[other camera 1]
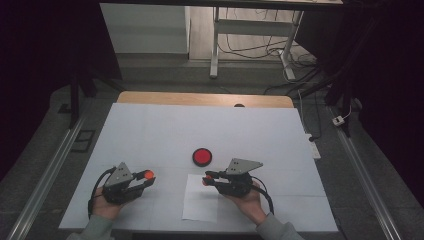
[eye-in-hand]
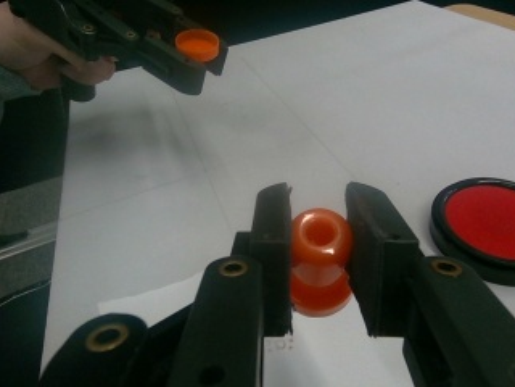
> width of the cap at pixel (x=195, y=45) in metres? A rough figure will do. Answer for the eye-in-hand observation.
0.03 m
